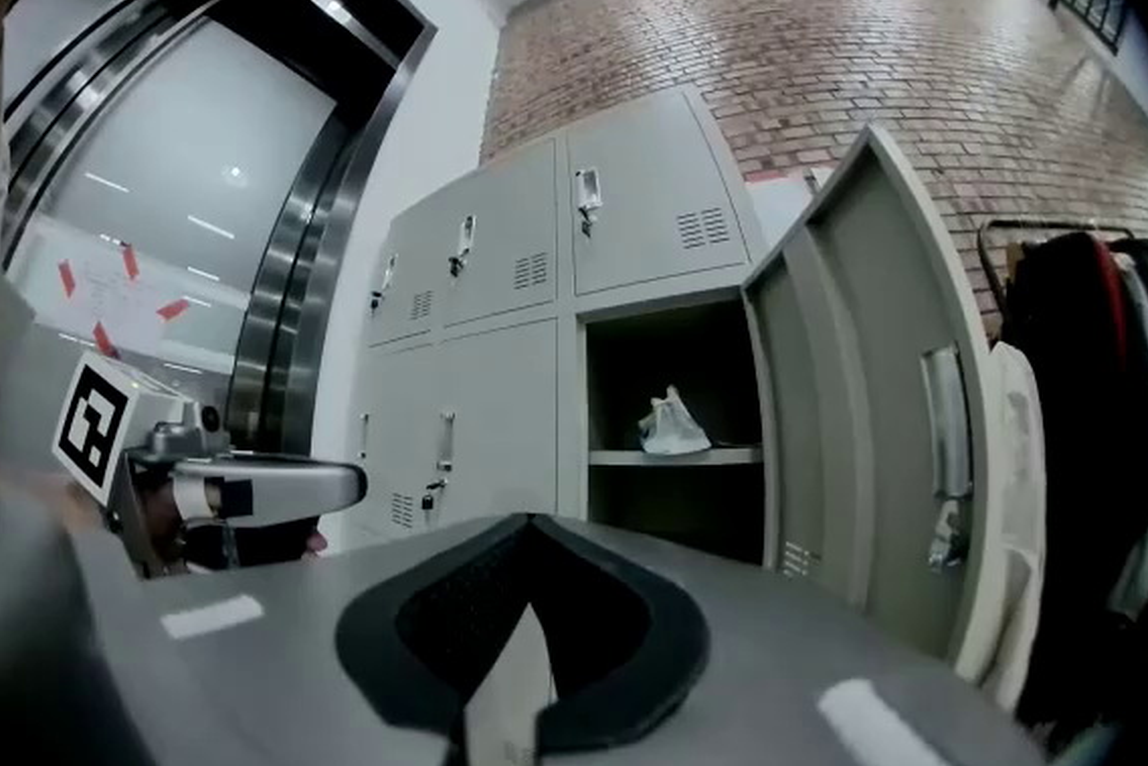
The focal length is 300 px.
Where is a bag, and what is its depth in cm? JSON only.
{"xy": [676, 425], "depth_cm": 38.8}
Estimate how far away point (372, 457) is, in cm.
63.2
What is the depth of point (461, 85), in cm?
127.1
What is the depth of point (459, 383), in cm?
55.1
